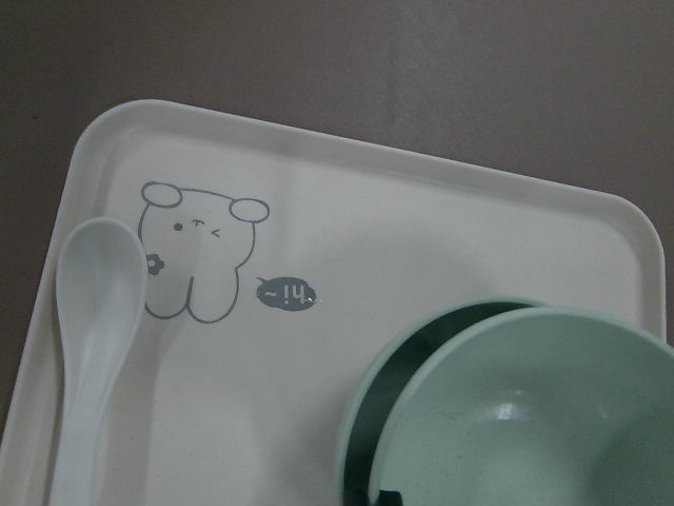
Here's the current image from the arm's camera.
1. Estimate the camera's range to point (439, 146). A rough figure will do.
11 inches
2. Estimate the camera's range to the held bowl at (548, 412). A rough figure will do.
8 inches
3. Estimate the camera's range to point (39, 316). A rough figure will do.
8 inches
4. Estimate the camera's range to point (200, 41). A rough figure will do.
10 inches
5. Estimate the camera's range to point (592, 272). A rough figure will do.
11 inches
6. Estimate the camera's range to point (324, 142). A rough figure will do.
10 inches
